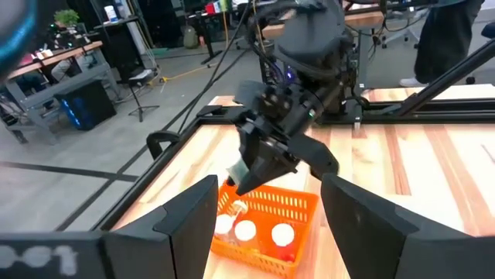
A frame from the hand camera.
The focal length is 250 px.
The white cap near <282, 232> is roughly 2.7 cm across.
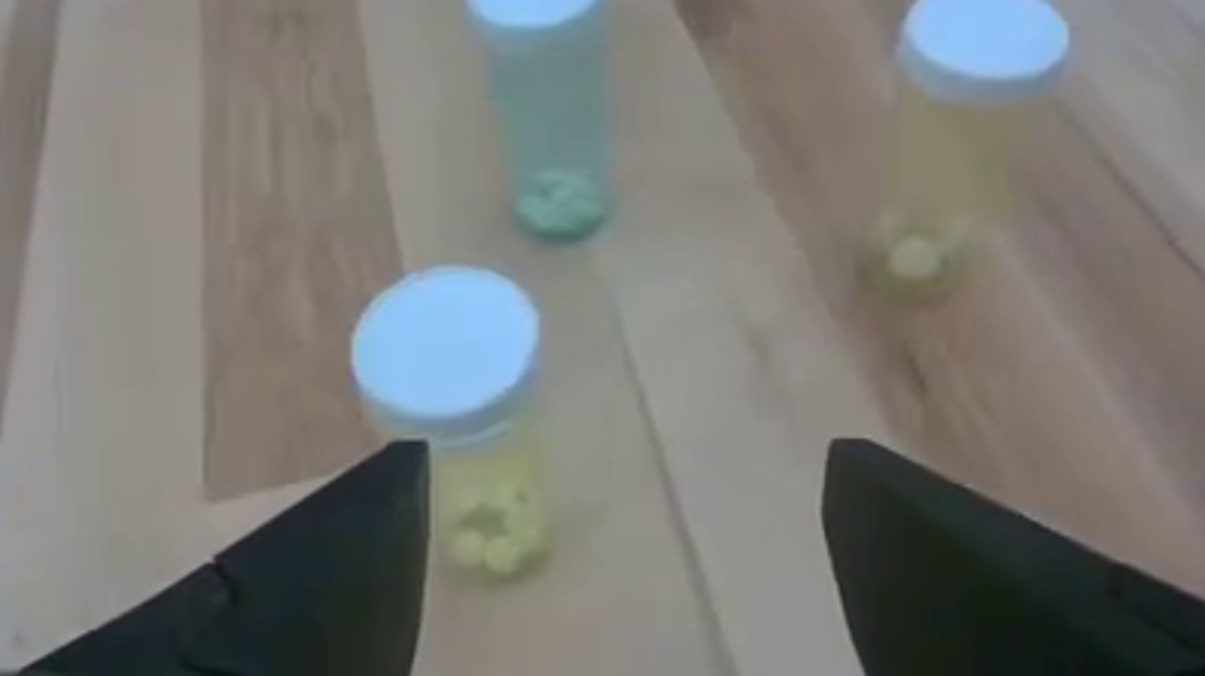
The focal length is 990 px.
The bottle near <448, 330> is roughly 2.0 cm across.
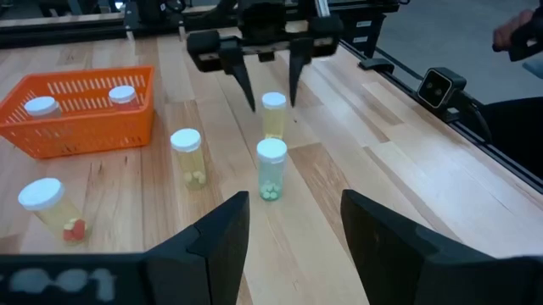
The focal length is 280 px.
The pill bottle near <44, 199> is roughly 2.5 cm across.
